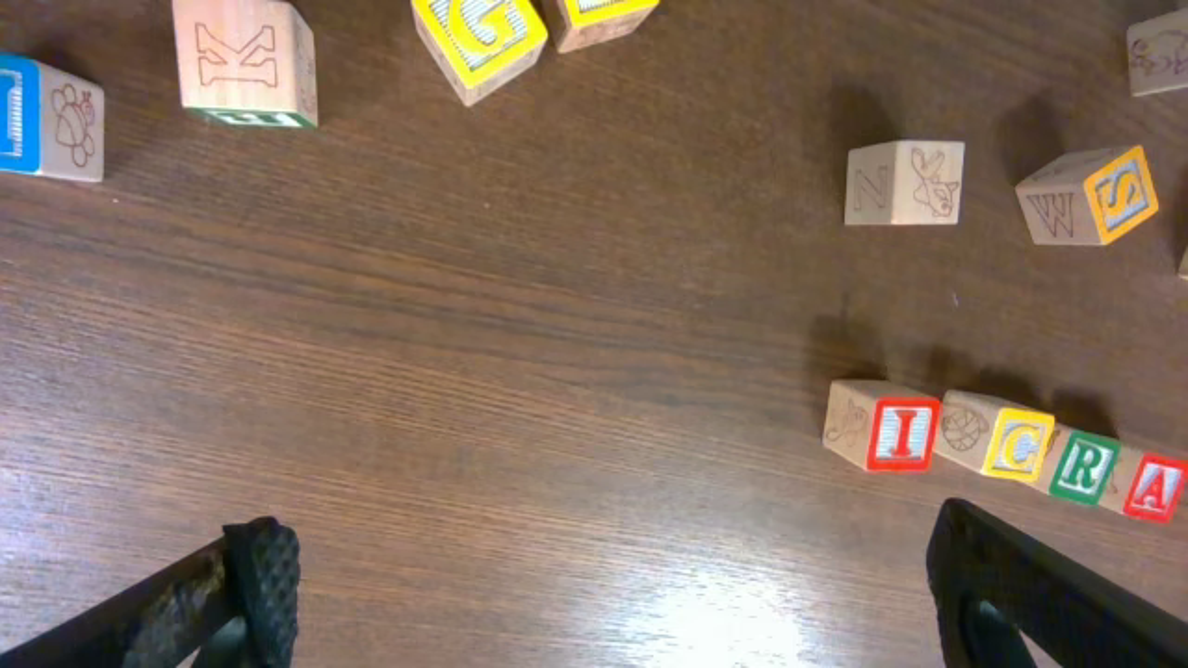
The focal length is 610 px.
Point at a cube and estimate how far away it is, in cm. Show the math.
Position in the image: (901, 173)
Edges: (904, 141), (904, 223)
Size in the image = 223 − 141 = 82 px
Actual size ≈ 2.9 cm
Distance from the camera = focal length × actual size ÷ size in the image = 610 × 2.9 ÷ 82 = 21.6 cm
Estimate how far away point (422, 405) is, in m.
0.226
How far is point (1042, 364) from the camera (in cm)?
28.4
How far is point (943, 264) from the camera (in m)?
0.263
